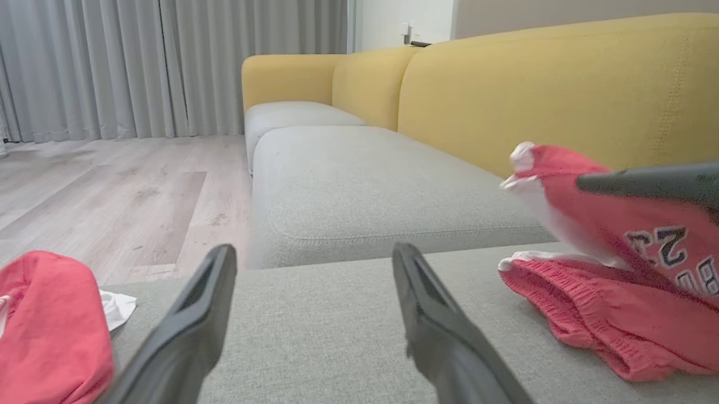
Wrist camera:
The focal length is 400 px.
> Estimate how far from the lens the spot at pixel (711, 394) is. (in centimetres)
26.0 cm
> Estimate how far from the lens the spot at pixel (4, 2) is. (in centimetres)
276.2 cm
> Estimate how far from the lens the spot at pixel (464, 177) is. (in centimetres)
85.3 cm
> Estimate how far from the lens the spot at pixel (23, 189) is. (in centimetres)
183.0 cm
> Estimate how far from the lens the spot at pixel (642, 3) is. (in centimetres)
103.1 cm
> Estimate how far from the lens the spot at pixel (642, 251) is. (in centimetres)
29.3 cm
